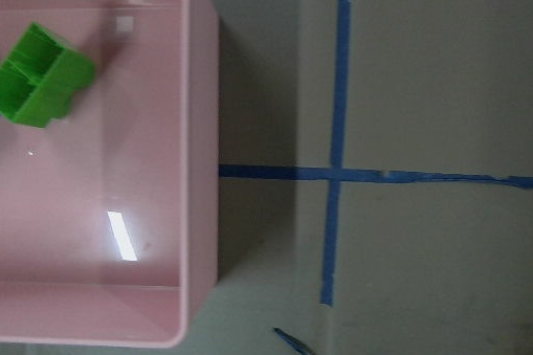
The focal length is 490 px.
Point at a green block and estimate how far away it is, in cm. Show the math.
Position in the image: (31, 87)
Edges: (10, 120), (69, 43)
Apparent size = √((69 − 10)² + (120 − 43)²) = 97 px
Actual size ≈ 6.8 cm
Distance from the camera = focal length × actual size ÷ apparent size = 490 × 6.8 ÷ 97 = 34.4 cm
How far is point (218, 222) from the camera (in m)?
0.388
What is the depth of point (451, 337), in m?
0.384
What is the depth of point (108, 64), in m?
0.382
